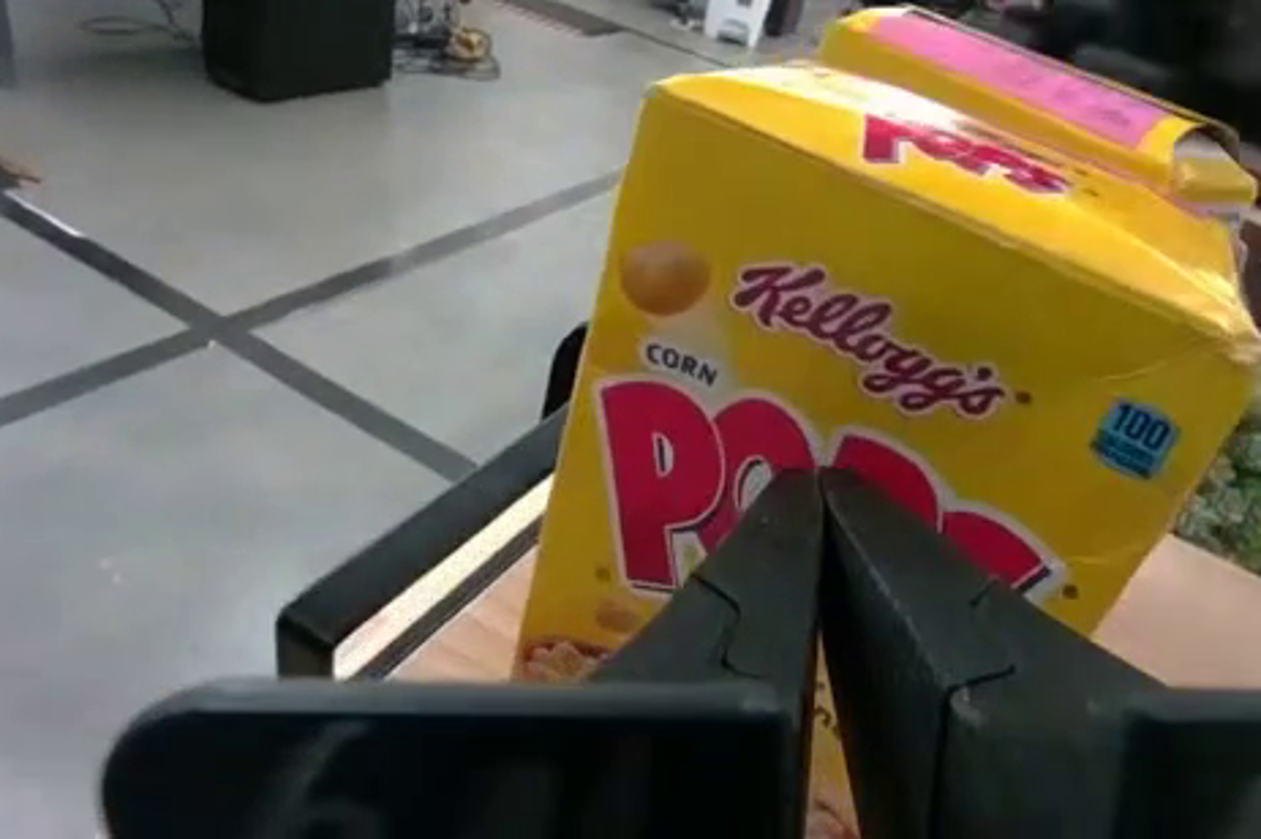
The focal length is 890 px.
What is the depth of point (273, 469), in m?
1.516
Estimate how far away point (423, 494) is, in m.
1.559
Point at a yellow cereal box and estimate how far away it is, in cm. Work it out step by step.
Position in the image: (911, 306)
Edge pixels: (585, 352), (1188, 492)
Size in the image = sqrt((1188 - 585)^2 + (492 - 352)^2) = 619 px
Physical size ≈ 7.1 cm
Depth = focal length * physical size / size in the image = 890 * 7.1 / 619 = 10.2 cm
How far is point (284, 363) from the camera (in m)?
1.768
